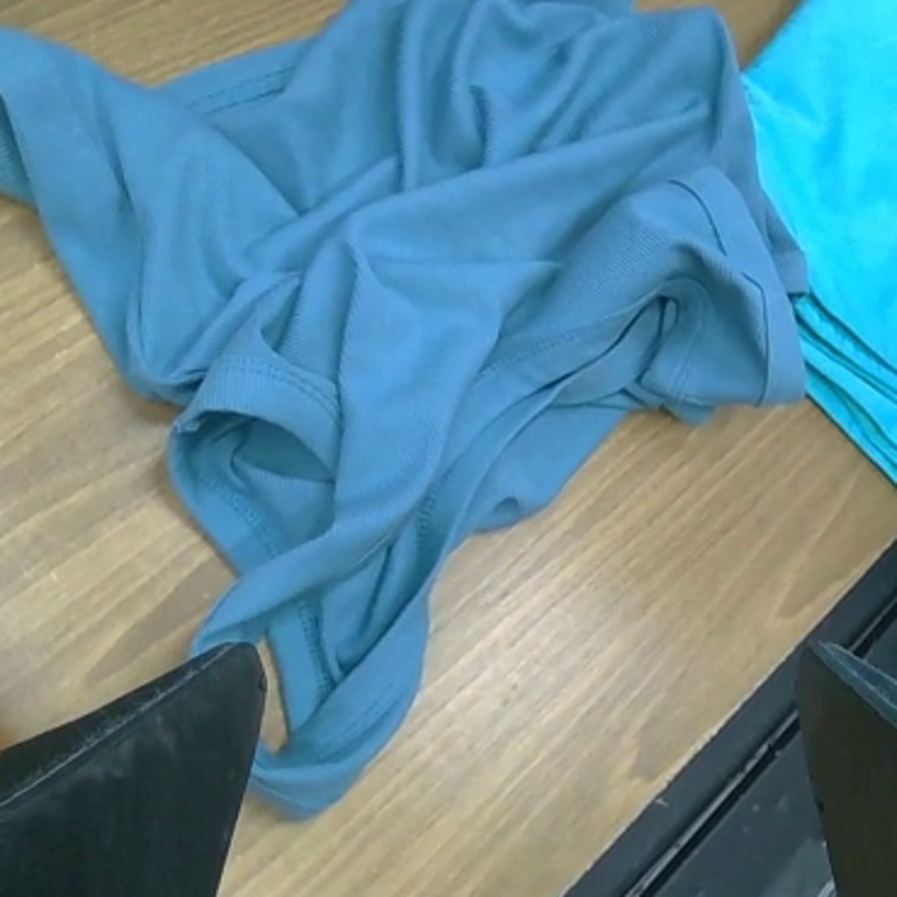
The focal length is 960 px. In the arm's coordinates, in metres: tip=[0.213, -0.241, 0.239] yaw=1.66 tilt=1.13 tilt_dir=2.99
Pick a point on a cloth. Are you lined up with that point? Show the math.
Cloth: at (407, 275)
Spot straight below the gripper: (282, 701)
Error right in the image: about 0.029 m
Error up in the image: about 0.152 m
Image right, in the arm's axes = (cos(yaw), sin(yaw)) = (cos(1.66), sin(1.66)) = (-0.089, 0.996)
Image up, in the arm's axes = (-sin(yaw), cos(yaw)) = (-0.996, -0.089)
Move = error right * image right + error up * image up = 0.029 * (-0.089, 0.996) + 0.152 * (-0.996, -0.089) = (-0.154, 0.015) m
New position = tip + move = (0.213, -0.241) + (-0.154, 0.015) = (0.059, -0.226) m
Length of the move = sqrt((-0.154)^2 + 0.015^2) = 0.155 m
Lined up (within 0.02 m)? 0.155 >= 0.02, so no
